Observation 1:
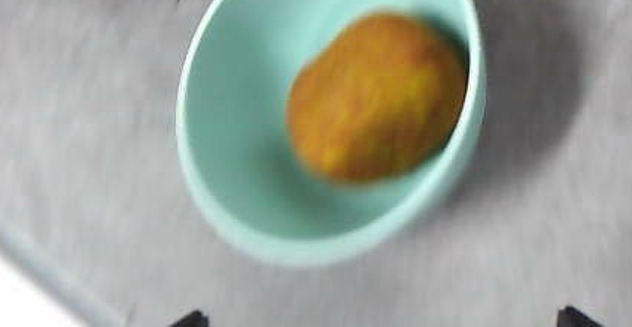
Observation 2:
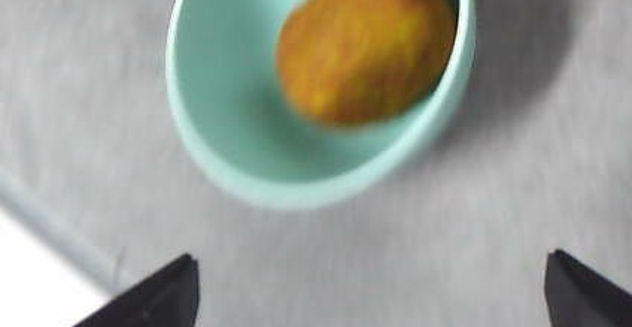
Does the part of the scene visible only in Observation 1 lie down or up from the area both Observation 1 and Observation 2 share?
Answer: up
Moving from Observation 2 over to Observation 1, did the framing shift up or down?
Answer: up
